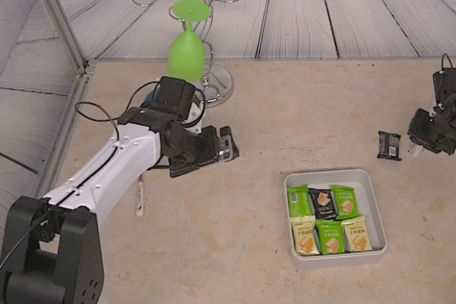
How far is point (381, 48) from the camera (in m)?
1.258
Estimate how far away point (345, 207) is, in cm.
93.3
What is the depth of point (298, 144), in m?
1.060
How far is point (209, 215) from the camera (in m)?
0.943
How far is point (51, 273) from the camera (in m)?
0.464
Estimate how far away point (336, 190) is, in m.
0.962
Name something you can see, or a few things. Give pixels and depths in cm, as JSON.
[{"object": "tall green cookie packet", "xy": [301, 205], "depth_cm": 92.0}, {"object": "yellow cookie packet", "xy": [303, 229], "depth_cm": 88.5}, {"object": "green cookie packet front", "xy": [331, 233], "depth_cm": 88.1}]
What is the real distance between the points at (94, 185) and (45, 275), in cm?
10.2
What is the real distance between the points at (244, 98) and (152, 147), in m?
0.562
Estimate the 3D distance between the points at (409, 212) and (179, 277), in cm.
49.7
